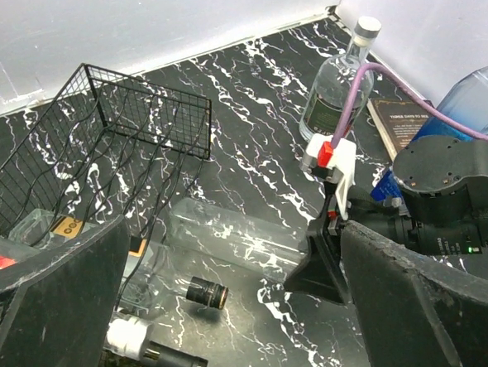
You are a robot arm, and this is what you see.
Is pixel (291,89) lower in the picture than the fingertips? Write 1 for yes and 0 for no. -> 0
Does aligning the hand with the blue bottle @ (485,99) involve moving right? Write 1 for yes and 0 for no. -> 1
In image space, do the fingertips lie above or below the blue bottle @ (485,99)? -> below
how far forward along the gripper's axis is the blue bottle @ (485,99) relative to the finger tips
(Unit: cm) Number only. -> 23.3
